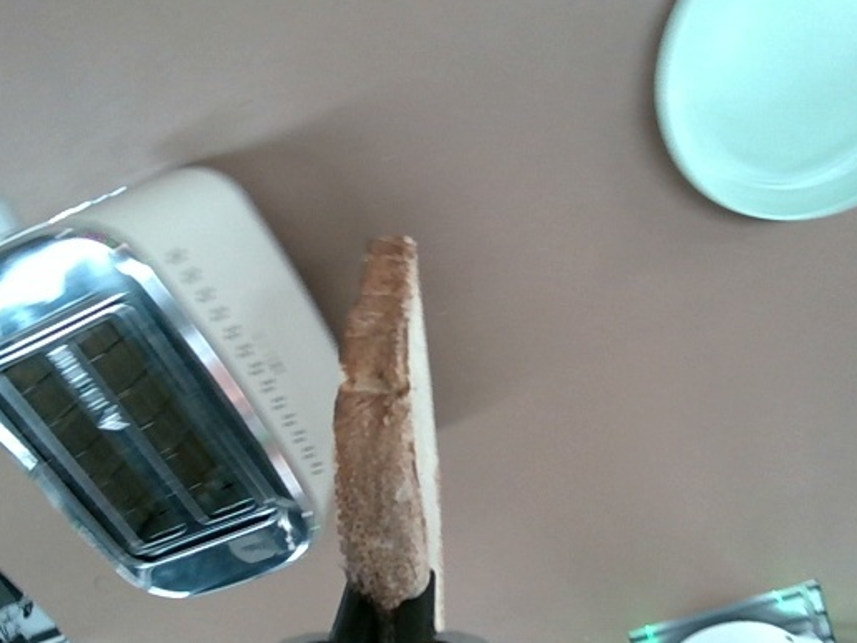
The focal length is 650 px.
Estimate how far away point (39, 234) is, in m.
0.325
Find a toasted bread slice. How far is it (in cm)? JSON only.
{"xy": [386, 430], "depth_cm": 13.5}
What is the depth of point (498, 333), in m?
0.536
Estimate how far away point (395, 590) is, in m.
0.135
